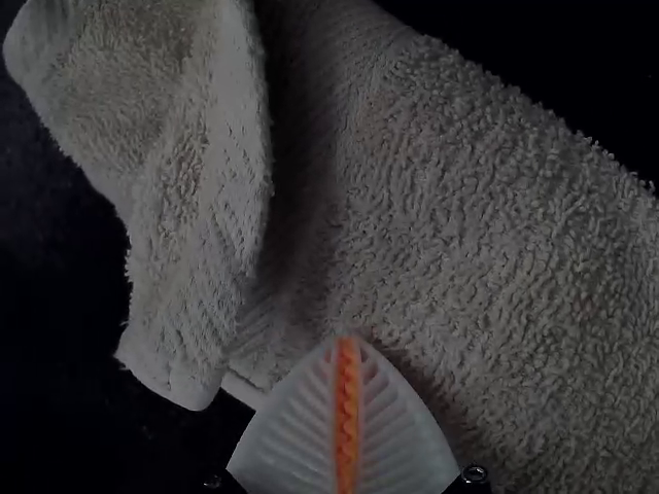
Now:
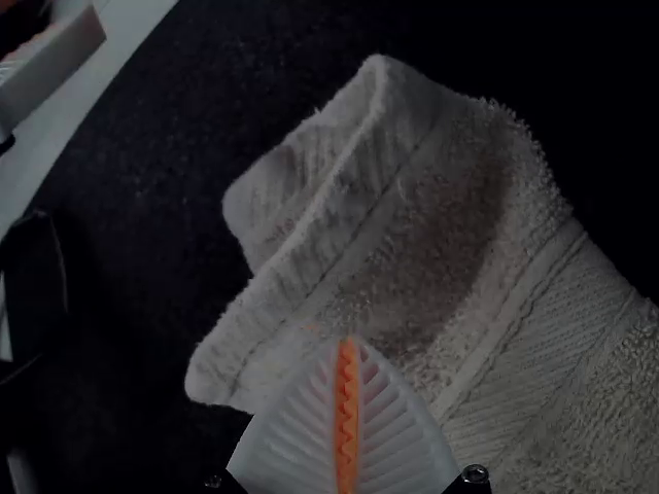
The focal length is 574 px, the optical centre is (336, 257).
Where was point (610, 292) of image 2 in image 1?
[377, 27]
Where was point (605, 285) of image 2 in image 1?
[372, 22]
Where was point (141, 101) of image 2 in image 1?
out of view
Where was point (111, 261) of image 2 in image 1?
out of view
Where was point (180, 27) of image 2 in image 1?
out of view
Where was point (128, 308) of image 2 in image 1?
out of view
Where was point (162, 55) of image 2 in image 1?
out of view
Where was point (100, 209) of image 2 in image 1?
out of view
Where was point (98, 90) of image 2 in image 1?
out of view
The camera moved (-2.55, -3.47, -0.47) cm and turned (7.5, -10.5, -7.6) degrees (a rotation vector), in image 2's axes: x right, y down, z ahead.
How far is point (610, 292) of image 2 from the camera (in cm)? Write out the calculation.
Match in image 1: (377, 27)
Lens distortion: too large to triangulate
Estimated depth ≈ 10.5 cm
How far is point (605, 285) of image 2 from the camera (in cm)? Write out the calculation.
Match in image 1: (372, 22)
Lens distortion: too large to triangulate
Estimated depth ≈ 10.6 cm
